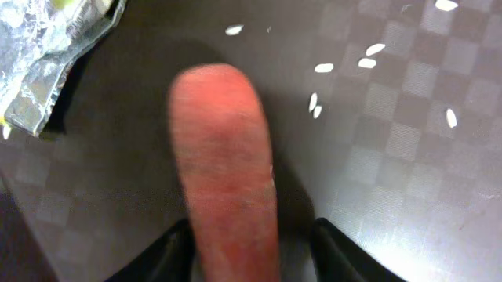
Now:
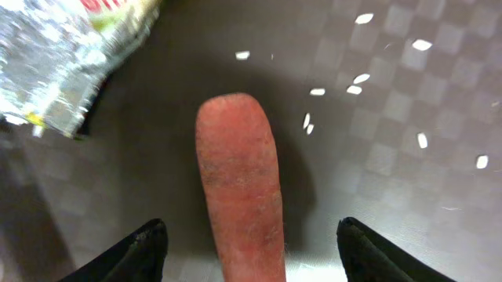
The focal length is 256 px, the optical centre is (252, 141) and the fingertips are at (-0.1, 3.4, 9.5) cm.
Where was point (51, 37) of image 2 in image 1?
[12, 24]
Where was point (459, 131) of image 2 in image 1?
[495, 105]
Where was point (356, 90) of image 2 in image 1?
[369, 63]
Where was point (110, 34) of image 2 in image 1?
[74, 12]
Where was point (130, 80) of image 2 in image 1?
[105, 66]
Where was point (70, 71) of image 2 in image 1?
[34, 61]
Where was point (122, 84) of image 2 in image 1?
[97, 73]
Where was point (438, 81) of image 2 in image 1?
[468, 46]
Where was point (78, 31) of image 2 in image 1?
[41, 15]
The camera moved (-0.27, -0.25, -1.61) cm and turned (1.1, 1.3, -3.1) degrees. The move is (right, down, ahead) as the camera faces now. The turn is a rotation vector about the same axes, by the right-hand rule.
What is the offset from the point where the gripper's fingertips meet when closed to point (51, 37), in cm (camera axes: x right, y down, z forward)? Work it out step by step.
In image 1: (12, 24)
Lens distortion: small
Corrected for the turn = (12, 24) rotated by (-1.1, -1.3, 3.1) degrees = (10, 14)
Disparity in x = 10 - 51 = -41 px
Pixels from centre = 10 - 252 = -242 px
Depth = (focal length · move right - pixels from centre · move ahead) / disparity = (256 · (-0.27) - (-242) · (-1.61)) / (-41) = (-69.12 - 389.62) / (-41) = -458.74 / (-41) = 11.2 cm
Right of the camera ≈ -9.0 cm
Down from the camera ≈ -4.6 cm
Offset = (right, down, depth) - fingertips = (-9.0, -4.6, 11.2) - (-0.1, 3.4, 9.5) = (-8.9, -8.0, 1.7) cm
Between the fingers? no
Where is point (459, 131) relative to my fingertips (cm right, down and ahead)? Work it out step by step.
In image 1: (495, 105)
Lens distortion: small
Corrected for the turn = (495, 105) rotated by (-1.1, -1.3, 3.1) degrees = (485, 123)
Disparity in x = 485 - 459 = 26 px
Pixels from centre = 485 - 252 = 233 px
Depth = (focal length · move right - pixels from centre · move ahead) / disparity = (256 · (-0.27) - 233 · (-1.61)) / 26 = (-69.12 - (-375.13)) / 26 = 306.01 / 26 = 11.8 cm
Right of the camera ≈ 9.7 cm
Down from the camera ≈ -0.5 cm
Offset = (right, down, depth) - fingertips = (9.7, -0.5, 11.8) - (-0.1, 3.4, 9.5) = (9.8, -3.9, 2.3) cm
Between the fingers? no
